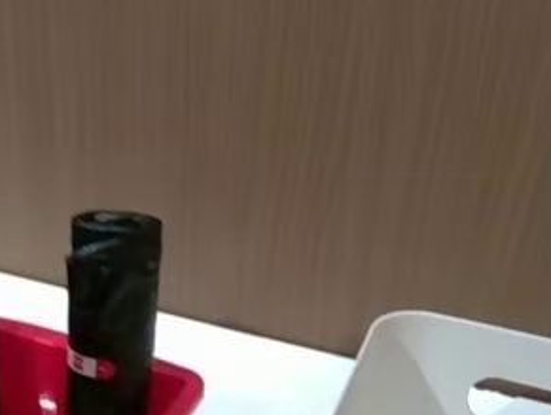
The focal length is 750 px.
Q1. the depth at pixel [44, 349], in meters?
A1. 0.430

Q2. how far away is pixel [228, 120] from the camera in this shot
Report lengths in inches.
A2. 20.9

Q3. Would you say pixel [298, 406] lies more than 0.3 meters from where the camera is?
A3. Yes.

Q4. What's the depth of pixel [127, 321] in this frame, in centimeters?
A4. 37.0

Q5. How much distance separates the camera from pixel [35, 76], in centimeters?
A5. 56.0

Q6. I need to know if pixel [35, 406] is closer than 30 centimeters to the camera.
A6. No.

